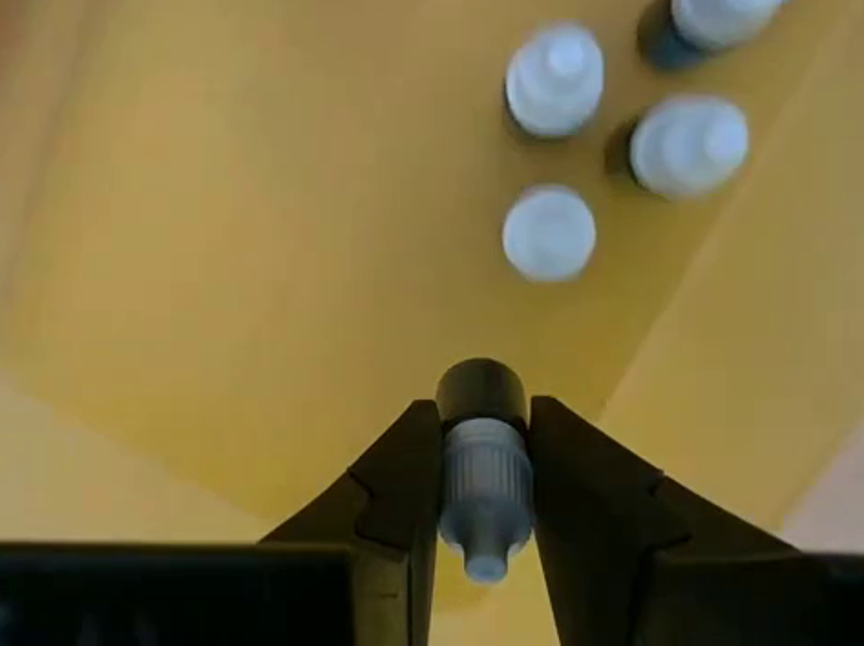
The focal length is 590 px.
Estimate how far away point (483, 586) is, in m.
0.17
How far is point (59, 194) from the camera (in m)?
0.16
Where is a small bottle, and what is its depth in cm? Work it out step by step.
Position in the image: (556, 64)
Edge pixels: (554, 26), (554, 137)
Size in pixels = 137 - 26 = 111 px
True size ≈ 1.9 cm
Distance = focal length * true size / size in pixels = 590 * 1.9 / 111 = 10.1 cm
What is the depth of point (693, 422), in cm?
15.2
